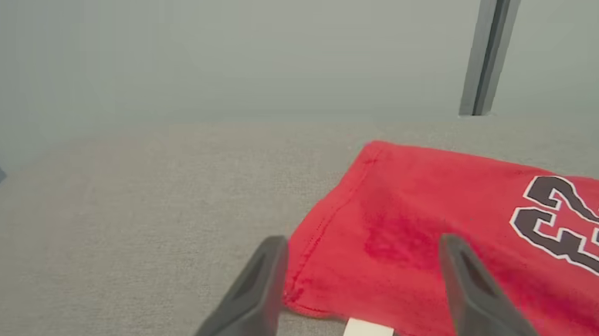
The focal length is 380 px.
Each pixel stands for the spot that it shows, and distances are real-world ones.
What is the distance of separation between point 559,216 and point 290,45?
548mm

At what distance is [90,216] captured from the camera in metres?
0.320

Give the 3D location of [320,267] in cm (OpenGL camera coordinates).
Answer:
(1.3, -6.3, -23.5)

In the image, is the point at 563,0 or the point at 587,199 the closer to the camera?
the point at 587,199

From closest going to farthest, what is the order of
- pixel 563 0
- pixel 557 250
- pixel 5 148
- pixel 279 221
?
pixel 557 250 → pixel 279 221 → pixel 563 0 → pixel 5 148

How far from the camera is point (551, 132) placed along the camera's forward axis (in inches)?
15.33

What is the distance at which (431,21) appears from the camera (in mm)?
659

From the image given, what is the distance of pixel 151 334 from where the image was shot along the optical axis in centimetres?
21.7

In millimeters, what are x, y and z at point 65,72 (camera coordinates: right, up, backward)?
(-397, 161, -746)

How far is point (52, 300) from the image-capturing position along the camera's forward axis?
0.250 meters

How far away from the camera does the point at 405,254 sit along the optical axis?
0.774 ft

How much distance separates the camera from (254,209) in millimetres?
302

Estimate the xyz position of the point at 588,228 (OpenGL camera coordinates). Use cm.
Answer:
(20.5, -4.1, -23.5)

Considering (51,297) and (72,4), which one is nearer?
(51,297)

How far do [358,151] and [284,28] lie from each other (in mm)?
387

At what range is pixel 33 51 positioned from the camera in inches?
28.72

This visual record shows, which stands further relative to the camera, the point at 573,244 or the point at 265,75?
the point at 265,75

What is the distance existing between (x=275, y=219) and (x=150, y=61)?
0.543 m

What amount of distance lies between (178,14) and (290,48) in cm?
18.2

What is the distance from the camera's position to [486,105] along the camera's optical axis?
73.6cm

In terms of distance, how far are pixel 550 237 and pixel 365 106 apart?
539 millimetres

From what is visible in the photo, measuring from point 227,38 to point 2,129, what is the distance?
0.474 metres

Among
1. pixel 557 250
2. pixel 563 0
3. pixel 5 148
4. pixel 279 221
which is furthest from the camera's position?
pixel 5 148
